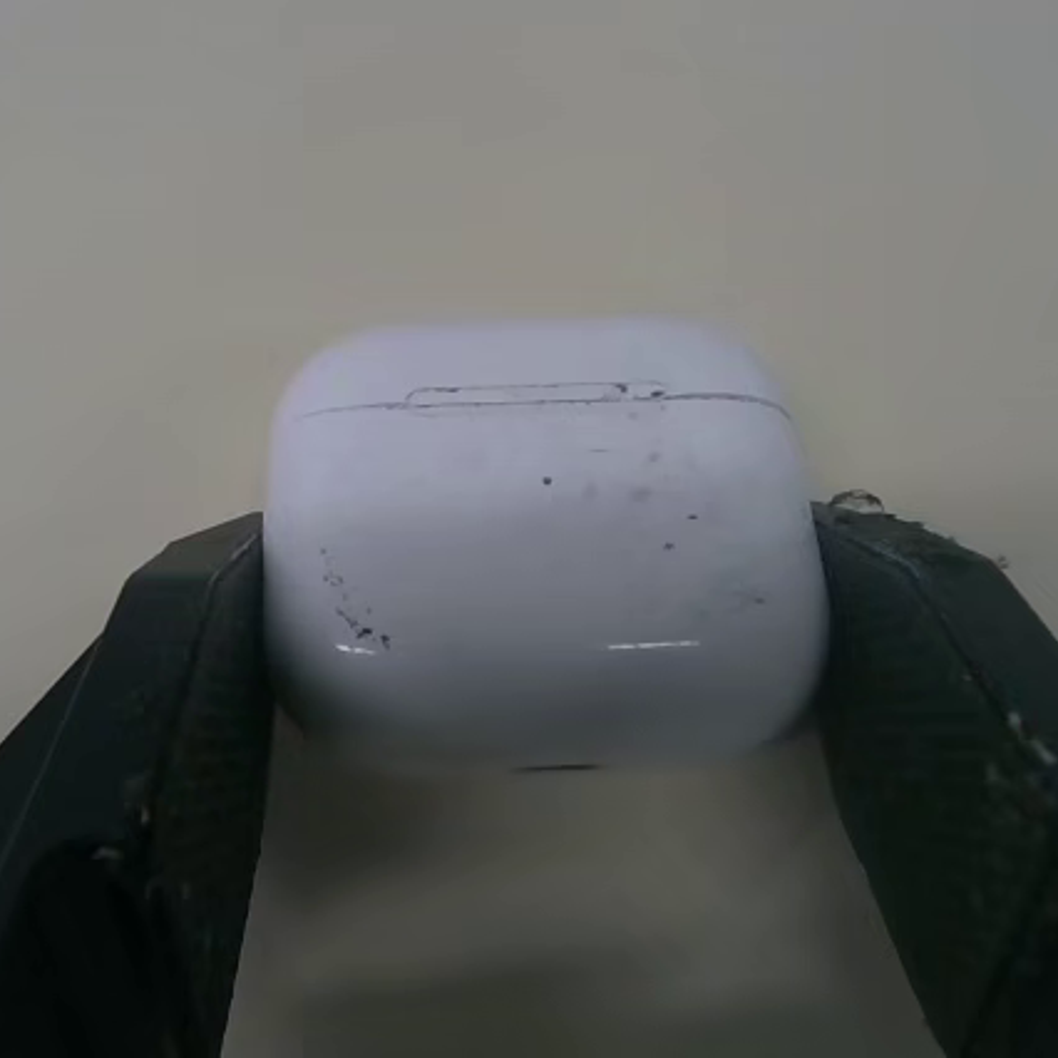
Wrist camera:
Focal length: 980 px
(1) Width of the small glossy white earbud case at (542, 560) please.
(1) 2.3 cm
(2) 1.2 cm
(3) 4.7 cm
(4) 9.3 cm
Solution: (3)
(2) What's the distance from my viewpoint to the small glossy white earbud case at (542, 560)?
(1) 1.9 cm
(2) 7.9 cm
(3) 3.8 cm
Solution: (2)
